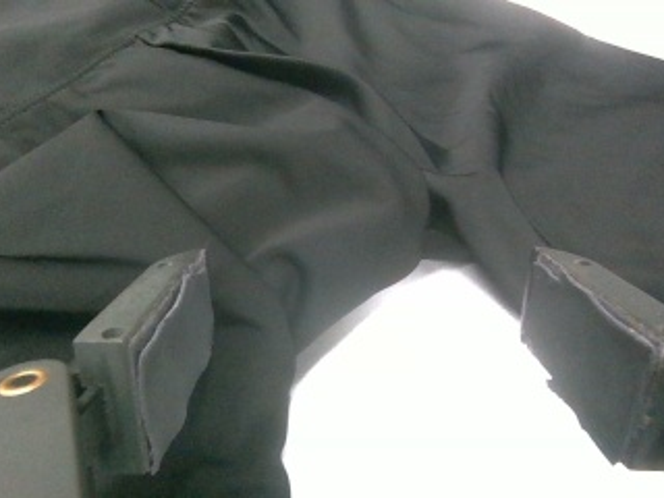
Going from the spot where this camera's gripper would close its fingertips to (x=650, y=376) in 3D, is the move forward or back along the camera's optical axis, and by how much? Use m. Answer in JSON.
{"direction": "back", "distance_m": 0.053}

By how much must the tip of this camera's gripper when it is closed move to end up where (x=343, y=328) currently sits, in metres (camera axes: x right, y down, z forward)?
(-0.004, 0.017, 0.025)

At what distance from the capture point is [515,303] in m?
0.15

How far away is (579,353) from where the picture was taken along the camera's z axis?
2.90 inches

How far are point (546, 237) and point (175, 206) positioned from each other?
0.13 m

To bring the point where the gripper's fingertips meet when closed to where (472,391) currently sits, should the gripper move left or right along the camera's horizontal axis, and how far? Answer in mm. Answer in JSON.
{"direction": "right", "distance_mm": 35}

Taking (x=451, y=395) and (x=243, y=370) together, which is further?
(x=451, y=395)

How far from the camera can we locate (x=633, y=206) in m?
0.17

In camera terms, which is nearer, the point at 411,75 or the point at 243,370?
the point at 243,370

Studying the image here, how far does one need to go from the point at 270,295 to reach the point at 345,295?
0.03 meters

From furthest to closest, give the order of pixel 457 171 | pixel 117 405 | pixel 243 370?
pixel 457 171 > pixel 243 370 > pixel 117 405

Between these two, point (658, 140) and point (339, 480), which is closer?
point (339, 480)

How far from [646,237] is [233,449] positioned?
0.16 m

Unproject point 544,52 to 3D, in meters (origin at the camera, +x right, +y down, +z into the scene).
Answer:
(0.098, -0.090, 0.207)

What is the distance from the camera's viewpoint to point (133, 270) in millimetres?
106

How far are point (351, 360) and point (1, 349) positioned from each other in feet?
0.29

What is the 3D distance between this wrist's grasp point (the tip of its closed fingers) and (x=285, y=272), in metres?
0.02

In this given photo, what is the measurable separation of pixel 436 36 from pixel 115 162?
0.16m

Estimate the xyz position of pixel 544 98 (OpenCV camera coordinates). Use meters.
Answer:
(0.091, -0.065, 0.194)

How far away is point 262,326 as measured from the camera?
0.364ft

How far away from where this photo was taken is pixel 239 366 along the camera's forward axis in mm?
103

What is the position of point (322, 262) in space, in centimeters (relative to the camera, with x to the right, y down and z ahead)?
(-0.3, 0.4, 12.8)

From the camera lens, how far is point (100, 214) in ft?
0.38

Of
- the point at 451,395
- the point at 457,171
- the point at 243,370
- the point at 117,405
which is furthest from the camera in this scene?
the point at 457,171

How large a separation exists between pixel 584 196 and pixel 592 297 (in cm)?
11.8

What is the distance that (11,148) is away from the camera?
0.15 meters

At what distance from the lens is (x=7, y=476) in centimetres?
4.6
